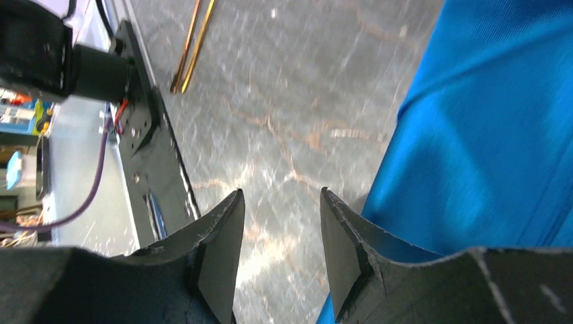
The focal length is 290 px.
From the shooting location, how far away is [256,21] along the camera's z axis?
23.0 cm

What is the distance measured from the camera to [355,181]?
0.17 meters

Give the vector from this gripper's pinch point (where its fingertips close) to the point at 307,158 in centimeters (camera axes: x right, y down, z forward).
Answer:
(1.6, -2.0, 3.9)

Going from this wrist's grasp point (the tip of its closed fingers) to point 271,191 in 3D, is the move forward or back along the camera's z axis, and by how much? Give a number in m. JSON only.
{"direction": "forward", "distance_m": 0.058}

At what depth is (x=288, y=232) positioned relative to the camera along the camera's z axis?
195mm

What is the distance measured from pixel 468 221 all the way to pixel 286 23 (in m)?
0.17

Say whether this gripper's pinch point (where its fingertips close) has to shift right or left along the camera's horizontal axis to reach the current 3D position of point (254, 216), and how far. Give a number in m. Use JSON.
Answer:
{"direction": "left", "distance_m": 0.021}

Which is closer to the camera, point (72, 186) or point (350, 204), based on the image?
point (350, 204)

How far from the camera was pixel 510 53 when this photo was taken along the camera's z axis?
111 mm

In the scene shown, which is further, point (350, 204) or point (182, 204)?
point (182, 204)

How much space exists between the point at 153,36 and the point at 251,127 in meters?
0.23

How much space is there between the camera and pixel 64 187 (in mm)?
583

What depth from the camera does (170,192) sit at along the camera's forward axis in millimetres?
299

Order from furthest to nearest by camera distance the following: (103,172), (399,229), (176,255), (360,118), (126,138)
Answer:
(103,172) > (126,138) > (360,118) > (399,229) > (176,255)

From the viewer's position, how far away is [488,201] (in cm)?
11.7

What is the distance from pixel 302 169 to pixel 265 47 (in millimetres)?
101

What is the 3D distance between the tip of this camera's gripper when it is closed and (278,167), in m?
0.06

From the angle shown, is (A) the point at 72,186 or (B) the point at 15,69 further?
(A) the point at 72,186

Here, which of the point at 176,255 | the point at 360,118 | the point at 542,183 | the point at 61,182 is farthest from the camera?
the point at 61,182

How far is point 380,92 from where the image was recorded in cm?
15.8

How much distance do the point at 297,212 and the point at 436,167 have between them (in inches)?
3.59

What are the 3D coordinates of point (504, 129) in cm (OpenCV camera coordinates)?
(8.6, -1.3, 11.3)

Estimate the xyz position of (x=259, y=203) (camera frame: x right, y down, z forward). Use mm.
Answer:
(-19, 30, 215)

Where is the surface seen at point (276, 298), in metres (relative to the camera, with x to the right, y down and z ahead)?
(-0.006, 0.092, 0.198)

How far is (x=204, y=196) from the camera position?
0.26m

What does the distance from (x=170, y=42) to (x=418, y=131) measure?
297 mm

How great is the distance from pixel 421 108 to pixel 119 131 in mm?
384
